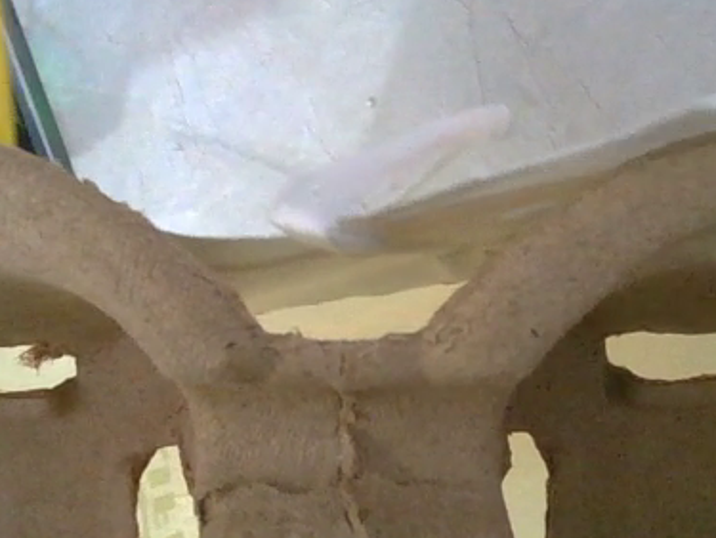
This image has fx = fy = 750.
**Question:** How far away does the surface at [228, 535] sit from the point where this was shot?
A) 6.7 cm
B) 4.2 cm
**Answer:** A

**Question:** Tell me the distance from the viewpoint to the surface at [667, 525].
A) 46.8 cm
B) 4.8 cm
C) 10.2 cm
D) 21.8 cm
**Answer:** C

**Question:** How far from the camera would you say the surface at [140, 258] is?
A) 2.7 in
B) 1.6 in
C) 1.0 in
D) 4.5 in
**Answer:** A

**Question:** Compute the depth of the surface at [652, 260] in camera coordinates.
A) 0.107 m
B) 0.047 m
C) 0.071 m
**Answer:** C

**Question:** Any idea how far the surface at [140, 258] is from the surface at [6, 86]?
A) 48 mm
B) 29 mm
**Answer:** A

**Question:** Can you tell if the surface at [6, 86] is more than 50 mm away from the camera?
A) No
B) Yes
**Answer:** B

